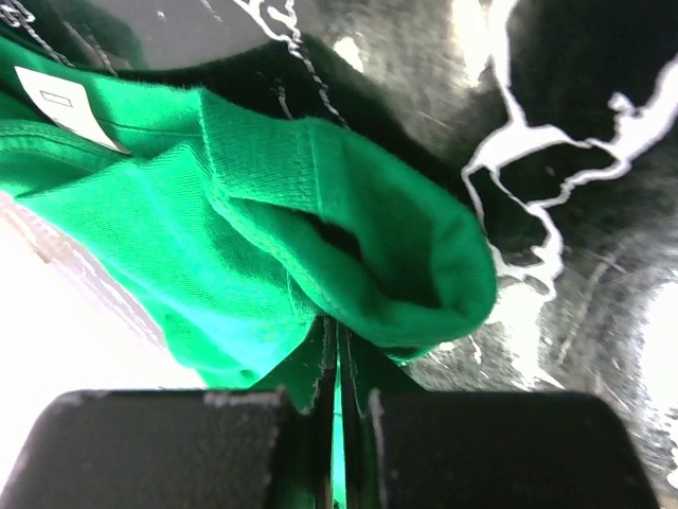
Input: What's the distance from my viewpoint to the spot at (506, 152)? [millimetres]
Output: ~77 millimetres
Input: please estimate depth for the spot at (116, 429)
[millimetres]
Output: ~32 millimetres
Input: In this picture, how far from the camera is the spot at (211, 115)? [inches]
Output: ~4.0 inches
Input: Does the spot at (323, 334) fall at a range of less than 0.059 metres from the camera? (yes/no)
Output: no
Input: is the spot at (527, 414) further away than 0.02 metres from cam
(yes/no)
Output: yes
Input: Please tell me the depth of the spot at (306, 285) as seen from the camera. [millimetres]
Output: ~115 millimetres
